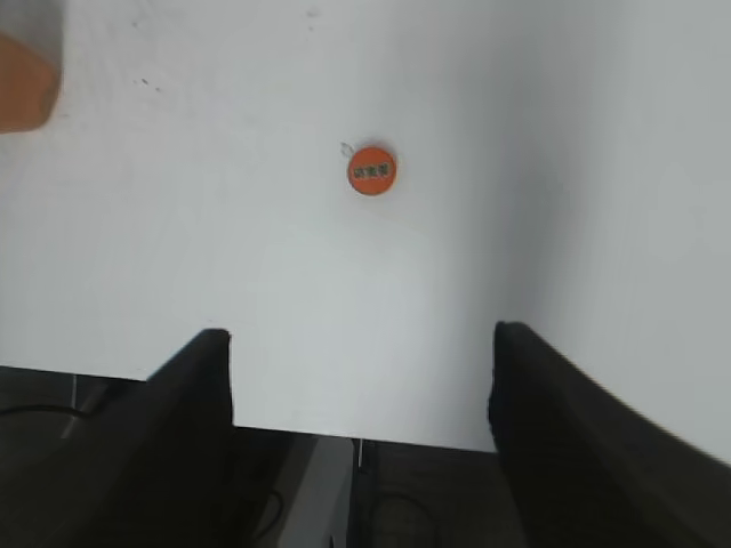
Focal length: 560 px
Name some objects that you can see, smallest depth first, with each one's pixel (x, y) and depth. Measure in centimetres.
- orange bottle cap: [372, 169]; 33.1 cm
- brown cardboard object: [29, 85]; 33.1 cm

